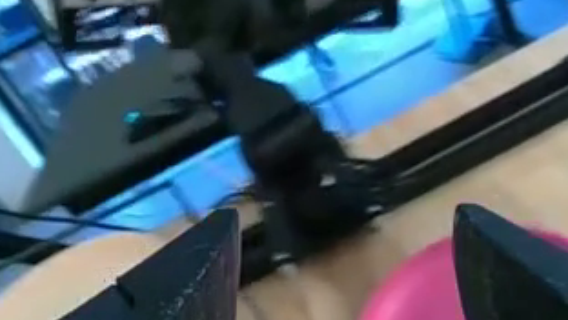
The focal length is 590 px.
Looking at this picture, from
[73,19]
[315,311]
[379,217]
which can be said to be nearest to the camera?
[73,19]

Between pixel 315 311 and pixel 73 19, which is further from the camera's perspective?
pixel 315 311

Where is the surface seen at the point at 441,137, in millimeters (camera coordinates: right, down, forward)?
(179, -27, 672)

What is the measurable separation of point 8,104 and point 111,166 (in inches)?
112.26

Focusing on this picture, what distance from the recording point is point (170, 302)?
6.9 cm

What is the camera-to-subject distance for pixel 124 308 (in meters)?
0.068

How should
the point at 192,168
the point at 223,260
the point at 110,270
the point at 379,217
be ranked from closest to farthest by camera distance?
the point at 223,260 → the point at 110,270 → the point at 379,217 → the point at 192,168

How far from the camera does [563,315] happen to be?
6.9 cm

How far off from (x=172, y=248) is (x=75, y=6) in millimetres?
247

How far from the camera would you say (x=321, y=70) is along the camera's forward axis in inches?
131.28

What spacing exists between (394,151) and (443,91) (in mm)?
136

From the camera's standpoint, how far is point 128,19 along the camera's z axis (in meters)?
0.305

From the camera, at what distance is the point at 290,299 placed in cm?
58.8

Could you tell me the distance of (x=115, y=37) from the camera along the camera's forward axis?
1.003ft

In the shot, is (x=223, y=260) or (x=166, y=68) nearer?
(x=223, y=260)

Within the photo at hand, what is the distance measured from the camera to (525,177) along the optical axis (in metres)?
0.576

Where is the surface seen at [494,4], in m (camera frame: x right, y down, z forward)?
(0.973, -0.722, 2.693)

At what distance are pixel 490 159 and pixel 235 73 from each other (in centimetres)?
28.1

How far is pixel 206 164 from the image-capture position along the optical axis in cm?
91.7

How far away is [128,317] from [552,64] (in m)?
0.731

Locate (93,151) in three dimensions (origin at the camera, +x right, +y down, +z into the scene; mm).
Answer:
(-324, -15, 1009)

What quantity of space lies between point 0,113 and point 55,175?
8.746 feet
